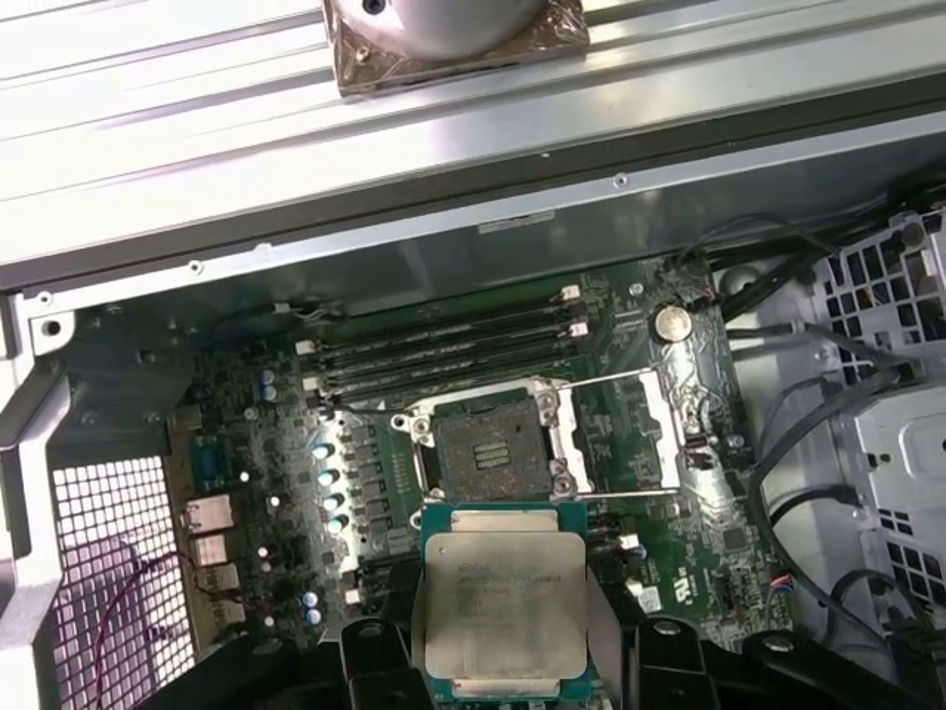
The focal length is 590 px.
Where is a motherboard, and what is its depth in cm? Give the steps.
Location: (583, 385)
Edge pixels: (192, 522), (750, 446)
Size in pixels = sqrt((750 - 192)^2 + (522 - 446)^2) = 563 px
Actual size ≈ 30.0 cm
Depth = focal length * actual size / size in pixels = 590 * 30.0 / 563 = 31.4 cm
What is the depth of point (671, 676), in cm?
9.7
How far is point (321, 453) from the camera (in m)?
0.32
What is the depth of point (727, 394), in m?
0.33
